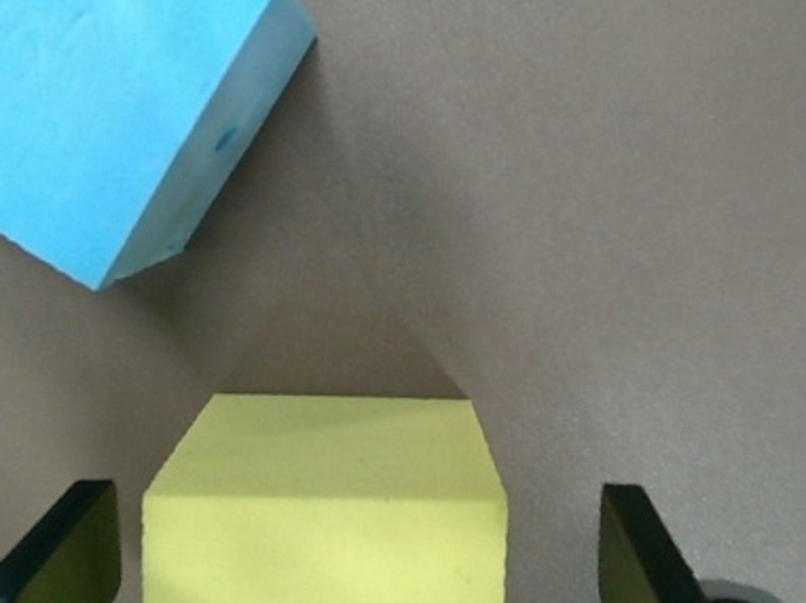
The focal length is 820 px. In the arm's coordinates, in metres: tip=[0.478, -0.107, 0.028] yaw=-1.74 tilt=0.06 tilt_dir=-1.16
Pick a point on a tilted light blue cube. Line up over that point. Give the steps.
Tilted light blue cube: at (47, 60)
Spot straight below the gripper: (359, 537)
Offset right in the picture ≈ -0.047 m
Offset up in the picture ≈ 0.091 m
Picture right, in the arm's axes = (cos(yaw), sin(yaw)) = (cos(-1.74), sin(-1.74)) = (-0.168, -0.986)
Picture up, in the arm's axes = (-sin(yaw), cos(yaw)) = (0.986, -0.168)
Move = offset right × picture right + offset up × picture up = -0.047 × (-0.168, -0.986) + 0.091 × (0.986, -0.168) = (0.098, 0.031) m
Goal = tip + move = (0.478, -0.107) + (0.098, 0.031) = (0.576, -0.076) m
Length of the move = √(0.098² + 0.031²) = 0.103 m
Already lined up (within 0.02 m)? 0.103 ≥ 0.02, so no
